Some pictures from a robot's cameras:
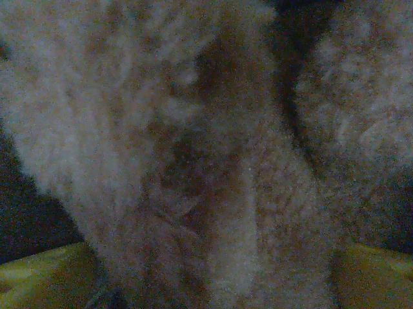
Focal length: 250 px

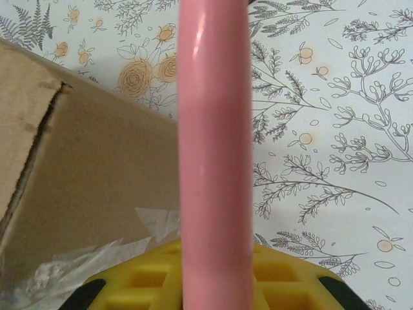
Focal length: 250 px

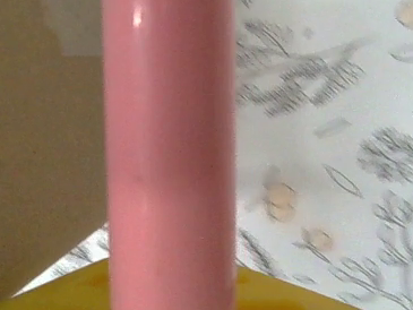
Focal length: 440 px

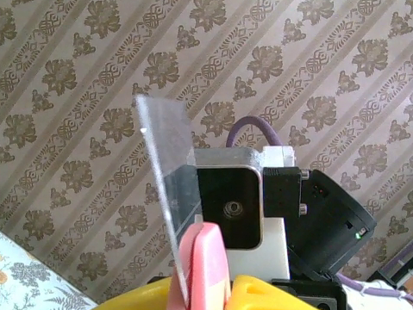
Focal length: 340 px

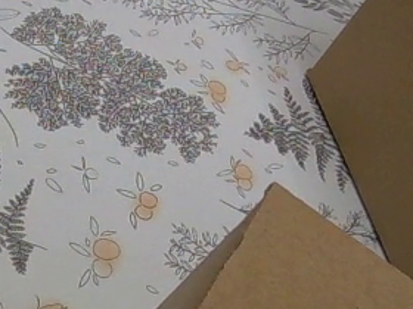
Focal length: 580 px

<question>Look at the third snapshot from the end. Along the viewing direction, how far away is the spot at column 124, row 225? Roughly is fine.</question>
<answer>Estimated at 5 cm.</answer>
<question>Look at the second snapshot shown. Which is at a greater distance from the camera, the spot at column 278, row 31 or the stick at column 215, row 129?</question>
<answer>The spot at column 278, row 31 is further.</answer>
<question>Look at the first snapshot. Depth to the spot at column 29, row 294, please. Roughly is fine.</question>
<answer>6 cm, roughly.</answer>
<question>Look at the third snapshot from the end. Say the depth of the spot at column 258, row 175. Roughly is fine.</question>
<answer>16 cm, roughly.</answer>
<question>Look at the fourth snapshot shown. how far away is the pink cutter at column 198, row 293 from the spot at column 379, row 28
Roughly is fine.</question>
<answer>71 cm</answer>
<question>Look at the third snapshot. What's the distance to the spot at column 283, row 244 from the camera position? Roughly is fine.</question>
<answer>That's 17 cm.</answer>
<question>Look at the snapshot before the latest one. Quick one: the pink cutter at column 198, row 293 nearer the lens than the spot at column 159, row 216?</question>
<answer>Yes.</answer>
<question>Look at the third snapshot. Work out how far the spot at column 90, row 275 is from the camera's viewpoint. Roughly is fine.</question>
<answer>Somewhere near 8 cm.</answer>
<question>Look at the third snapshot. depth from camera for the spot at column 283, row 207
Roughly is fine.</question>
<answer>I'd estimate 16 cm.</answer>
